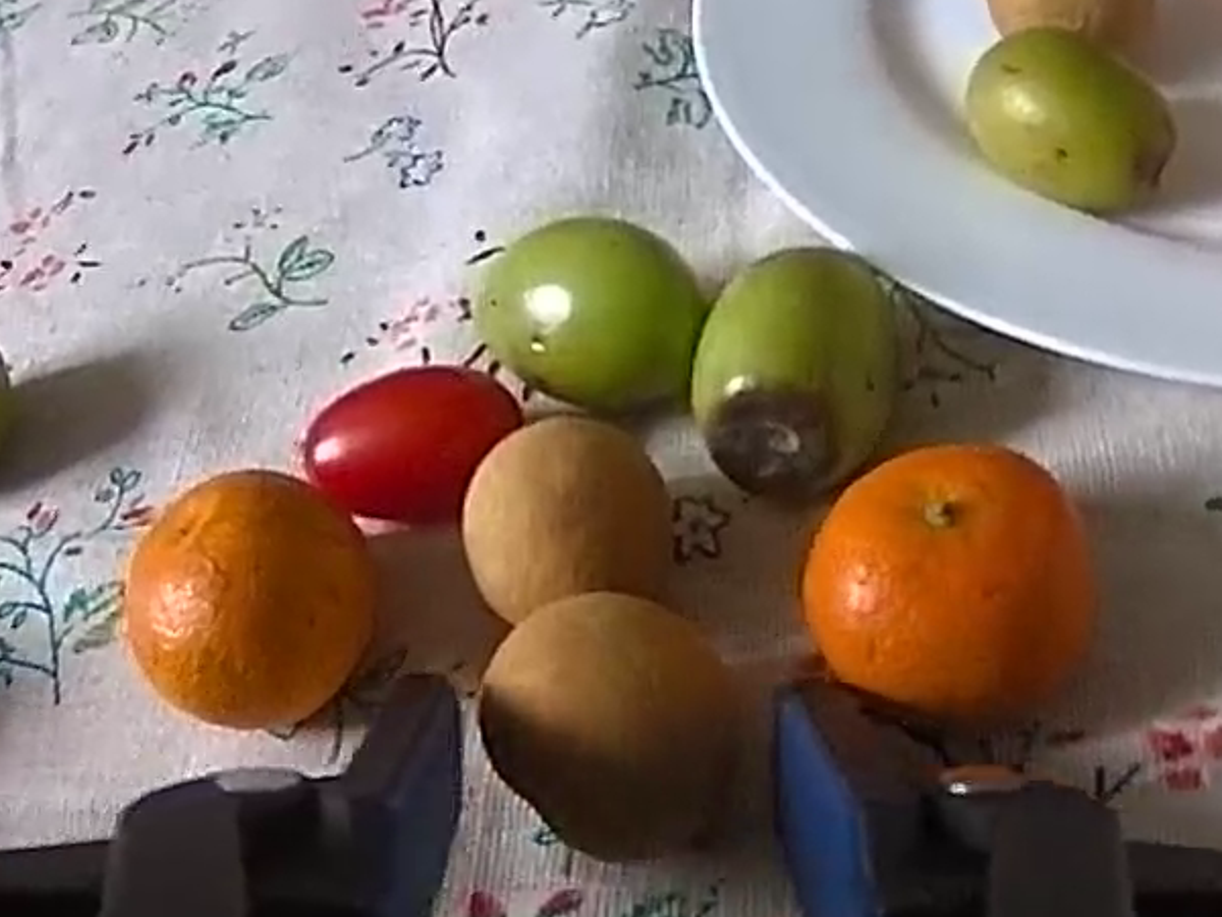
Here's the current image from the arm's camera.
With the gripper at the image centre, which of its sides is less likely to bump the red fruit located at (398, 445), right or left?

right

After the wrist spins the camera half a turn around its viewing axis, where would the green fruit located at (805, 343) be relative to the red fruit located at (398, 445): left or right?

left

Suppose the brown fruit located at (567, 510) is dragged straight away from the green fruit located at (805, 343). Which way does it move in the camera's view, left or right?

left

